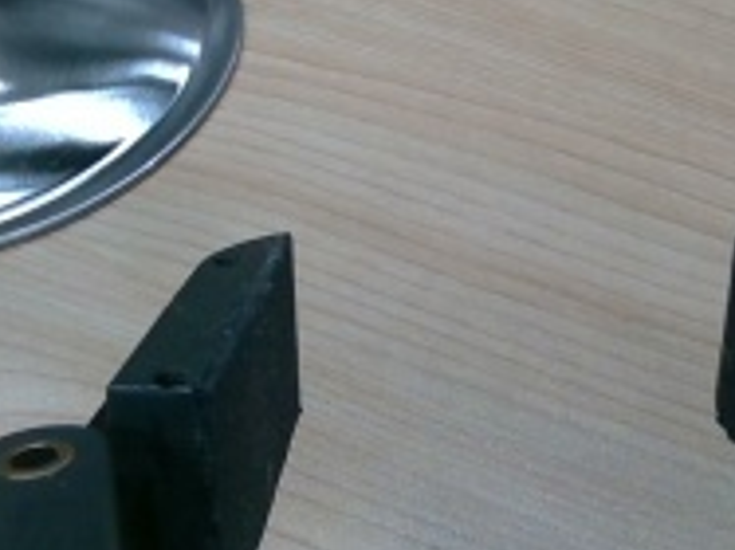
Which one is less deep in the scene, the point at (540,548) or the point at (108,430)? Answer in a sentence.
Measured from the camera, the closer of the point at (540,548) and the point at (108,430) is the point at (108,430).
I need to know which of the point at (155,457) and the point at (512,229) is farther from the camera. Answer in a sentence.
Between the point at (155,457) and the point at (512,229), the object deeper in the scene is the point at (512,229).
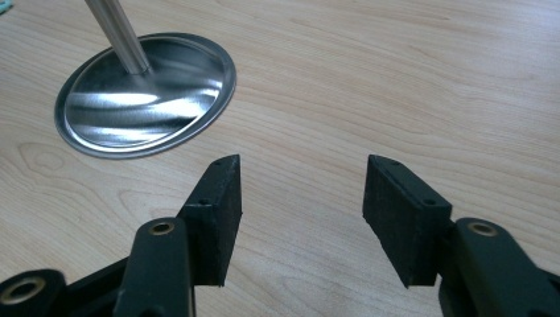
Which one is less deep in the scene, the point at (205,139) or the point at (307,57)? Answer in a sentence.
Measured from the camera, the closer of the point at (205,139) and the point at (307,57) is the point at (205,139).
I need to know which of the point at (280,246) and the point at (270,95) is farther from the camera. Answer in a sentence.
Between the point at (280,246) and the point at (270,95), the object deeper in the scene is the point at (270,95).
